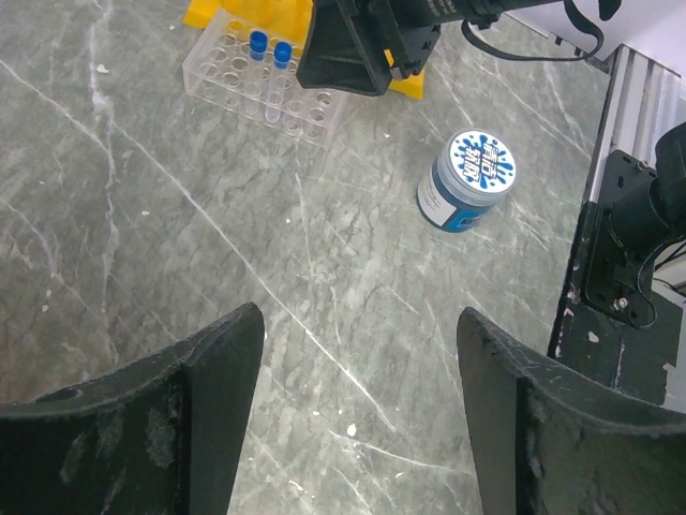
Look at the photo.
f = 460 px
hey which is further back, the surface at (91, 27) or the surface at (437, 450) The surface at (91, 27)
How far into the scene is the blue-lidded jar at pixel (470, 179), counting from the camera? ~14.0 inches
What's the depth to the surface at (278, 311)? ~14.1 inches
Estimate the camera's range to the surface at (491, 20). ~9.8 inches
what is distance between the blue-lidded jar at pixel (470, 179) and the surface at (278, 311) ~7.1 inches
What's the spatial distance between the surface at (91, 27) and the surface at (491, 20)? ~13.9 inches
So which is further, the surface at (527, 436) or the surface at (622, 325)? The surface at (622, 325)
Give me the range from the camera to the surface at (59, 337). ~12.6 inches
